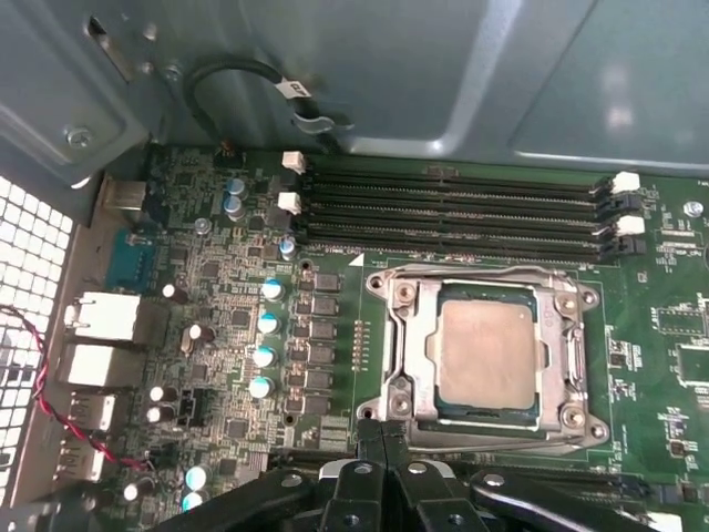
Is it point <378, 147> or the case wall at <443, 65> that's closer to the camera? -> case wall at <443, 65>
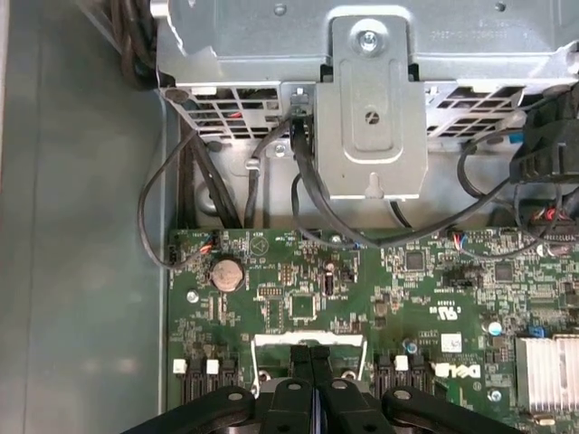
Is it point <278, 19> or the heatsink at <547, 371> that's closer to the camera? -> point <278, 19>
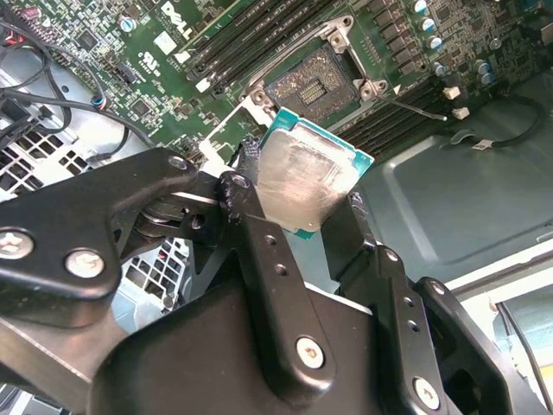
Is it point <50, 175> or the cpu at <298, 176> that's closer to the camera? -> cpu at <298, 176>
